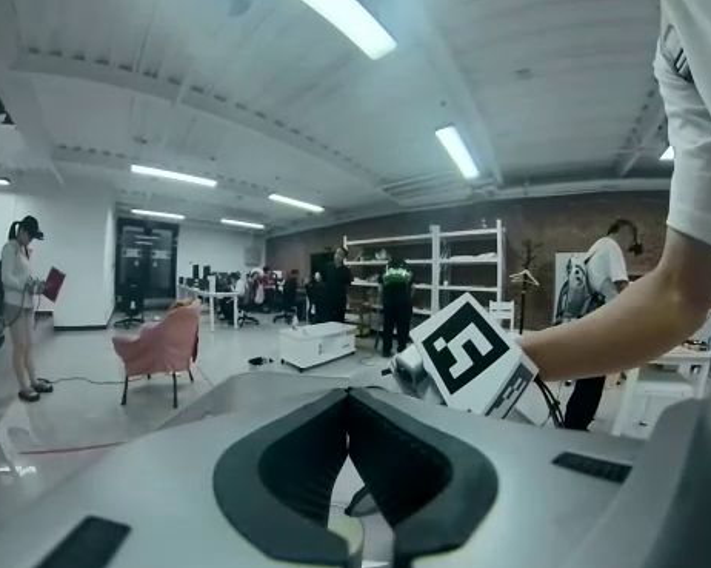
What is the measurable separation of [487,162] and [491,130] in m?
0.728

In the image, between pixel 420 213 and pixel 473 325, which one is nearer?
pixel 473 325

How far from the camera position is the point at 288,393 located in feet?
1.120

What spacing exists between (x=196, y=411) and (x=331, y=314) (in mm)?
3580

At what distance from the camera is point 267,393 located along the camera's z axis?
33.3cm

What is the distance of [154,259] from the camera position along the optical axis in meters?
4.421

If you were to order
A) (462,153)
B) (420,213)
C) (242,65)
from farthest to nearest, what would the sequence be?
1. (420,213)
2. (462,153)
3. (242,65)

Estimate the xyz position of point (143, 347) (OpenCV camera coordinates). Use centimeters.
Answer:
(-175.4, 55.1, 150.0)

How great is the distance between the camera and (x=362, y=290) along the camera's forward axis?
16.565 ft

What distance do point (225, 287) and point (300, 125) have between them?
3.418 m

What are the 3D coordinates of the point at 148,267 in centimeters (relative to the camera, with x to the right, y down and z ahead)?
(-485.1, -34.7, 434.2)

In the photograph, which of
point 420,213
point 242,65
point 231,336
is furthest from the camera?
point 420,213

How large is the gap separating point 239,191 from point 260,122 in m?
2.123

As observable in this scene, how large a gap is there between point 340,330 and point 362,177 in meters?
2.428

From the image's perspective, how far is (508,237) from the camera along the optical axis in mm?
3481

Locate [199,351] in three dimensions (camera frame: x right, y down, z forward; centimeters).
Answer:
(-224.8, 100.7, 292.8)

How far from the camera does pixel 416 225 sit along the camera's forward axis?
4428 millimetres

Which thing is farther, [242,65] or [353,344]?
[353,344]

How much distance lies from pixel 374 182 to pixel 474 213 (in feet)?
6.120

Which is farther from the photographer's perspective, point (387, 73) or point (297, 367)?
point (297, 367)

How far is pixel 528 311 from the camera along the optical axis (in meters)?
3.314

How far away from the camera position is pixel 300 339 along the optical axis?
2.692 meters

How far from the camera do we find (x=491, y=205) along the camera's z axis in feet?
11.862
